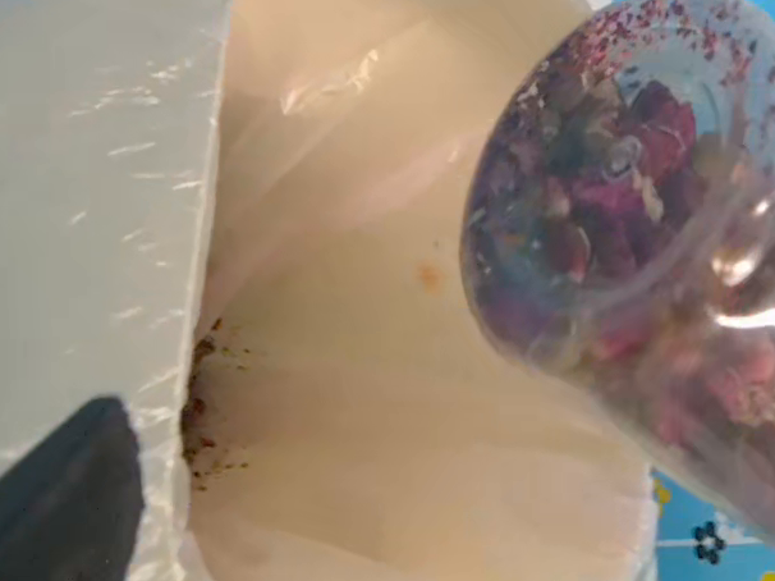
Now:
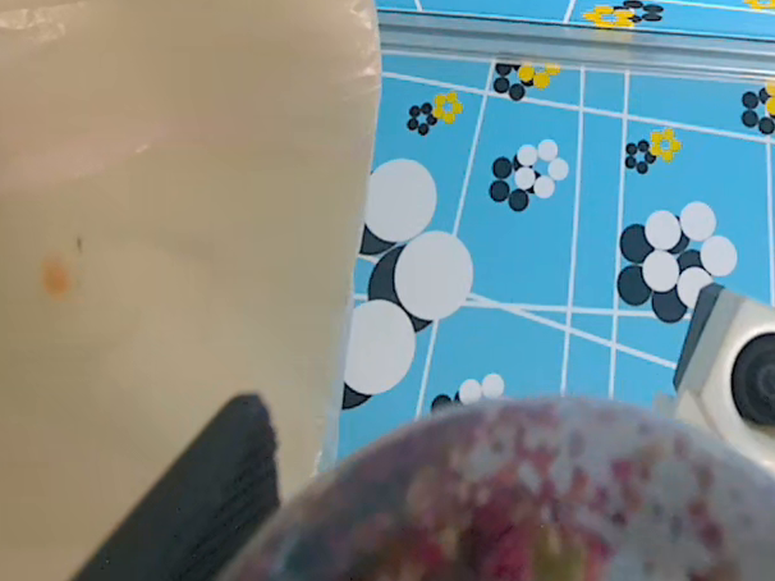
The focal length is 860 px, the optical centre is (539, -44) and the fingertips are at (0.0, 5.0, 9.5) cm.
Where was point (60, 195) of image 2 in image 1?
[413, 212]
